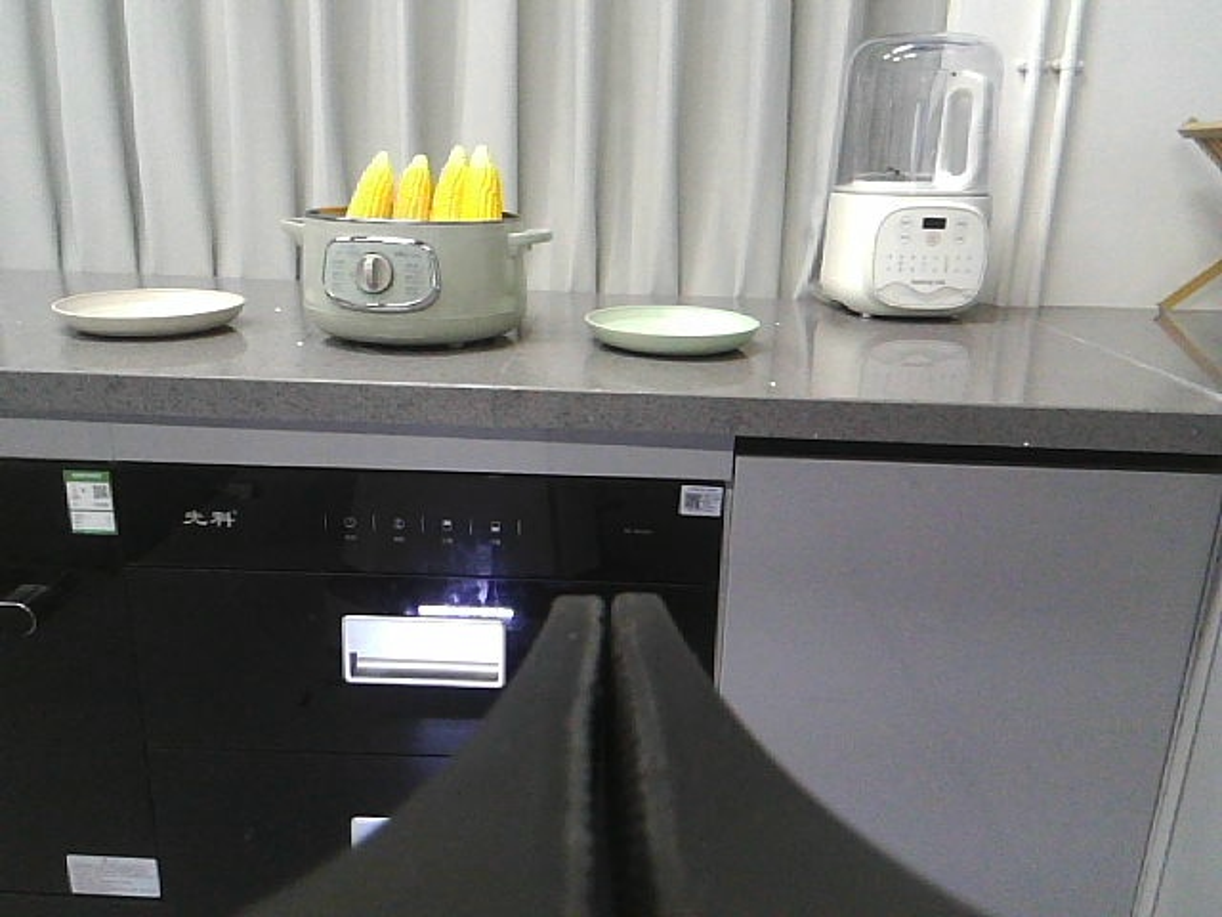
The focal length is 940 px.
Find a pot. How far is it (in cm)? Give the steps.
Pixel: (384, 281)
Endpoints: (302, 274), (524, 282)
Size in the image = √((524 - 302)² + (282 - 274)²) = 222 px
Actual size ≈ 23.5 cm
Distance from the camera = focal length · actual size / size in the image = 940 · 23.5 / 222 = 99.5 cm
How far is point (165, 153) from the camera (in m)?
1.448
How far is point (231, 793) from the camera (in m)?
1.024
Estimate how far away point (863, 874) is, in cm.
6.3
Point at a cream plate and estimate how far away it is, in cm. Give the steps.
Pixel: (621, 329)
Endpoints: (592, 330), (757, 330)
Size in the image = 757 - 592 = 165 px
Actual size ≈ 17.9 cm
Distance from the camera = focal length · actual size / size in the image = 940 · 17.9 / 165 = 102.0 cm
